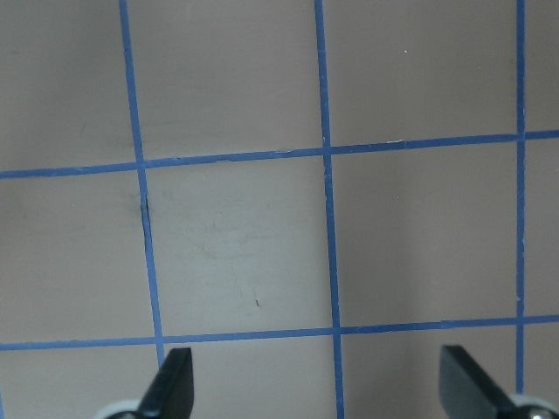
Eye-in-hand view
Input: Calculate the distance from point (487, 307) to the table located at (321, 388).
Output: 24.5 centimeters.
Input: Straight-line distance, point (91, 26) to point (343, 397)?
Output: 58.6 centimeters.
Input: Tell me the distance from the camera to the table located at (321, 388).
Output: 55.2 centimeters.
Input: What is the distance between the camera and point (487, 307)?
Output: 52.9 centimeters.
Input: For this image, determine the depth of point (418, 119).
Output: 50.4 centimeters.
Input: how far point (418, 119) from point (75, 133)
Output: 43.8 centimeters.
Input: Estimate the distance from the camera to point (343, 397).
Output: 55.2 centimeters.
